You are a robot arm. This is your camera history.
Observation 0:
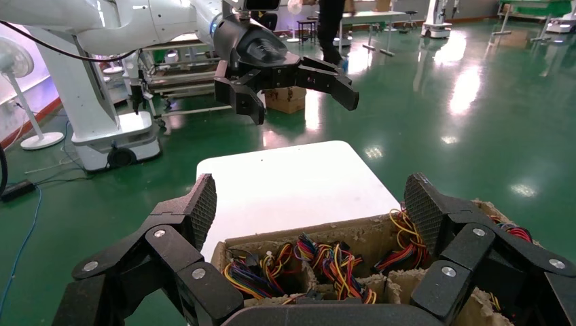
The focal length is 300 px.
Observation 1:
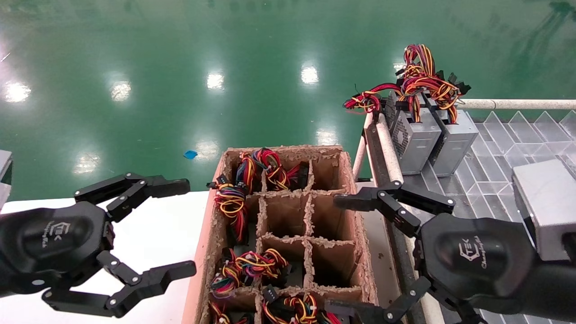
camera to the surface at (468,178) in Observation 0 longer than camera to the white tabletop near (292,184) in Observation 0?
yes

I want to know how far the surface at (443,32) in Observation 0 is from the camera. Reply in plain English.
Somewhere near 5.54 m.

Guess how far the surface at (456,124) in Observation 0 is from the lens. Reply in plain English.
Roughly 2.69 m from the viewpoint.

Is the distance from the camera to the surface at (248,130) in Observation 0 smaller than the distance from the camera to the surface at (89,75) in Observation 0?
no

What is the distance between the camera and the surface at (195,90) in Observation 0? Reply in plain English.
Somewhere near 3.17 m.

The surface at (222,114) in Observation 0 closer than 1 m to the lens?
no

